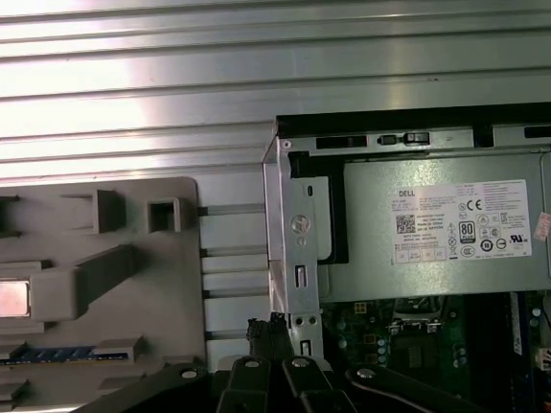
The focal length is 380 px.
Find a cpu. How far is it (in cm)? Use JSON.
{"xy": [12, 298], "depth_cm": 34.4}
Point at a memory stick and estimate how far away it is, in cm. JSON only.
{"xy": [56, 353], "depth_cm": 34.6}
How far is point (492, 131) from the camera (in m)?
0.200
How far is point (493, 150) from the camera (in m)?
0.208
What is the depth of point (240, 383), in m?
0.097
